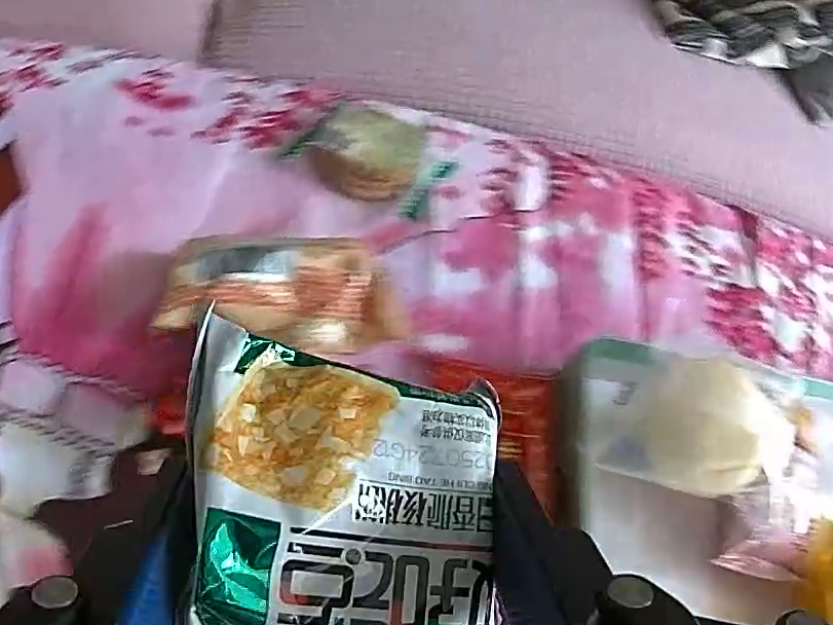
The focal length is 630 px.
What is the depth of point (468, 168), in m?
0.34
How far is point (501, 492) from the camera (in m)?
0.10
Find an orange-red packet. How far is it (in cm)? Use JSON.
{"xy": [276, 293], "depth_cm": 23.3}
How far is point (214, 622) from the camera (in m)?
0.09
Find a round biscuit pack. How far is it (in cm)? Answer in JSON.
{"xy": [368, 148], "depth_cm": 30.6}
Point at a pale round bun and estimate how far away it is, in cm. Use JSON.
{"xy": [708, 438], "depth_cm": 20.8}
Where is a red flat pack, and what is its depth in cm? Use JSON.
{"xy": [532, 415], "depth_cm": 24.9}
